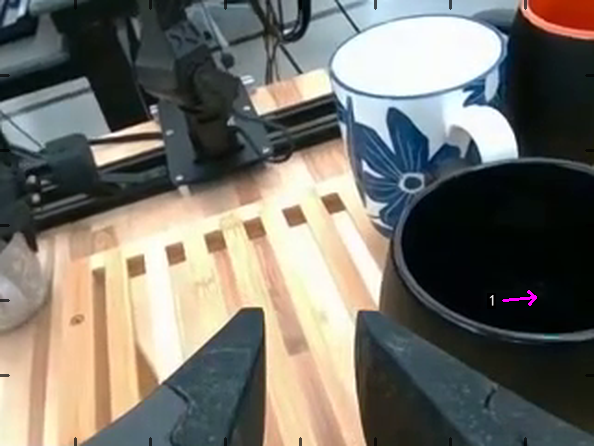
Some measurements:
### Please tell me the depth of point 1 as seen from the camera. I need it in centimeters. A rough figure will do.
25 cm

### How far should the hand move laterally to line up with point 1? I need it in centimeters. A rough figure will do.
right: 11 cm

